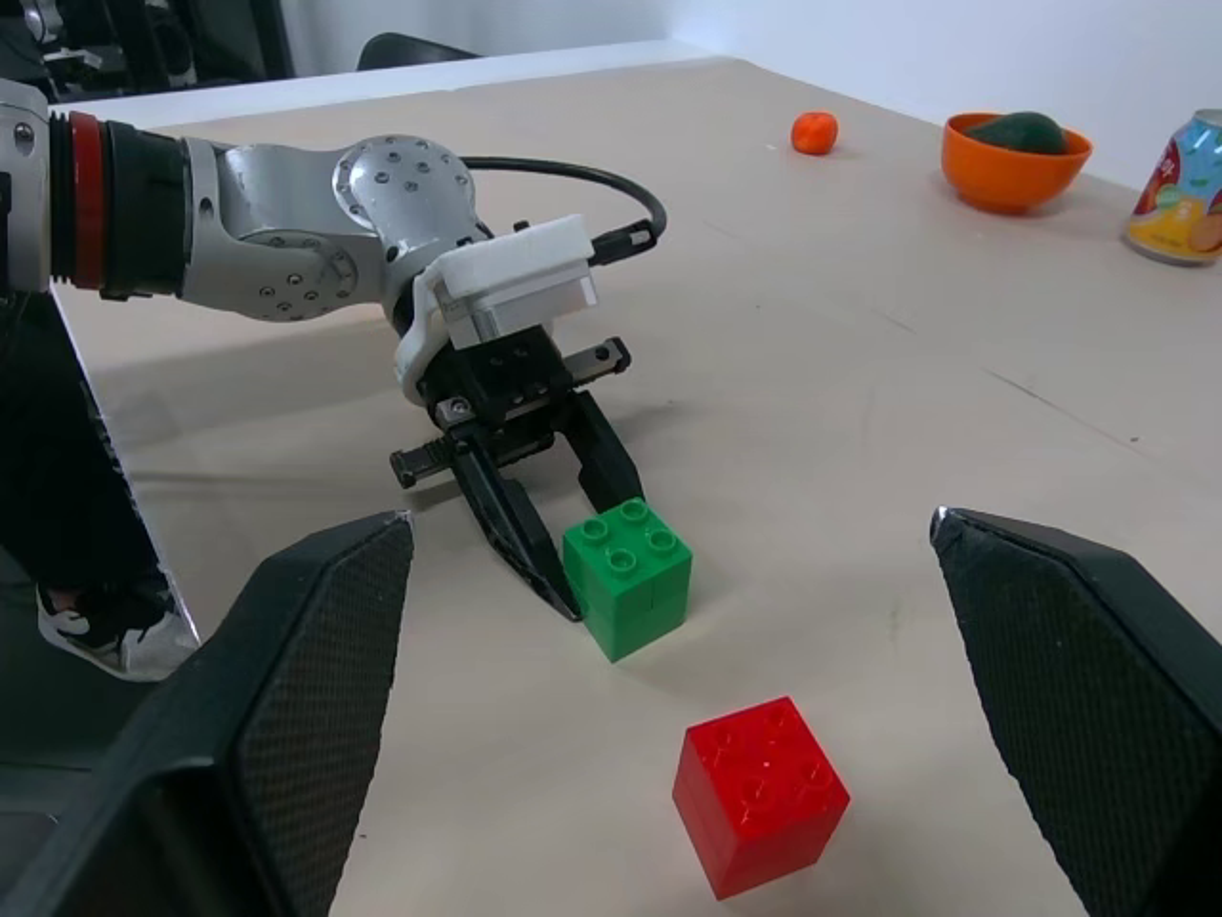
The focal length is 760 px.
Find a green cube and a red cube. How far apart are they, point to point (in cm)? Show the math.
Green cube: at (625, 562), depth ≈ 23.4 cm
Red cube: at (760, 797), depth ≈ 17.8 cm
Offset in the image plane ≈ 5.6 cm
Depth offset = 23.4 - 17.8 = 5.6 cm
Straight-line distance = √(offset in the image plane² + depth offset²) = √(5.6² + 5.6²) = 7.9 cm
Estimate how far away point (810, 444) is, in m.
0.332
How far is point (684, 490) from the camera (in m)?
0.306
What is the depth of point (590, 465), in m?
0.292
